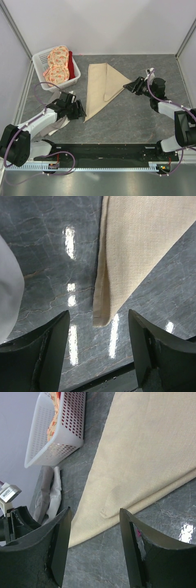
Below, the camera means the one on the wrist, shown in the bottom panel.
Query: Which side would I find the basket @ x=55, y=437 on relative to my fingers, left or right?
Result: I'd say left.
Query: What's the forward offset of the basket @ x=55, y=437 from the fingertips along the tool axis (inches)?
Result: Looks like 10.9 inches.
